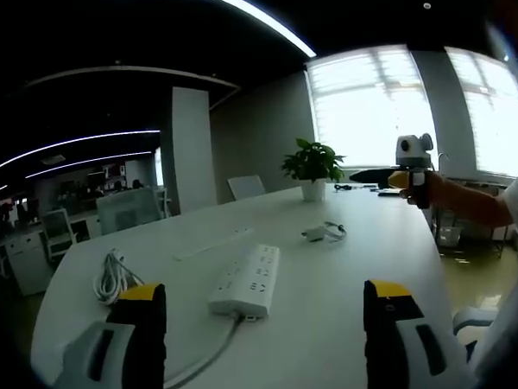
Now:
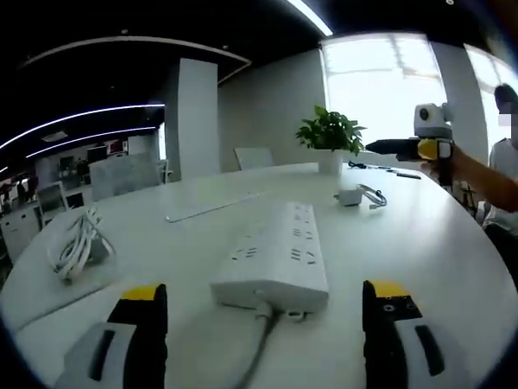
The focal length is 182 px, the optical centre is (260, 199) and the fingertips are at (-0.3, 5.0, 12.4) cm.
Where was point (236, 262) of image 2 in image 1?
[220, 290]
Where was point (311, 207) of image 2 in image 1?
[277, 248]
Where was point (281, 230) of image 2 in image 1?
[249, 269]
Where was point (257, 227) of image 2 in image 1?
[235, 267]
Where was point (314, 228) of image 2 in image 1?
[274, 266]
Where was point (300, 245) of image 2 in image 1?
[258, 279]
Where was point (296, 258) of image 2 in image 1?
[253, 288]
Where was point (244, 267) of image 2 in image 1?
[223, 293]
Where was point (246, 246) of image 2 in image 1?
[226, 281]
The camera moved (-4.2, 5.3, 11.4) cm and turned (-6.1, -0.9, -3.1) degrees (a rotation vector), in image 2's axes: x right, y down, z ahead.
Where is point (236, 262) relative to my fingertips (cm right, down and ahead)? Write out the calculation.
In image 1: (220, 290)
Lens distortion: too large to triangulate
Depth by eye ~ 14.2 cm
Right of the camera ~ -2.0 cm
Down from the camera ~ 5.1 cm
From the fingertips = (right, down, depth) - fingertips = (-2.0, 5.1, 14.2) - (-0.3, 5.0, 12.4) = (-1.7, 0.1, 1.8) cm
Would closing now pinch that exact spot? no
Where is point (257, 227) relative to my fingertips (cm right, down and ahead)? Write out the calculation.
In image 1: (235, 267)
Lens distortion: too large to triangulate
Depth by eye ~ 20.2 cm
Right of the camera = (x - centre x) * depth / focal length = (257 - 260) * 20.2 / 182 = -0.3 cm
Down from the camera = (y - centre y) * depth / focal length = (227 - 199) * 20.2 / 182 = 3.1 cm
From the fingertips = (right, down, depth) - fingertips = (-0.3, 3.1, 20.2) - (-0.3, 5.0, 12.4) = (0.0, -1.9, 7.8) cm
Would closing now pinch that exact spot? no
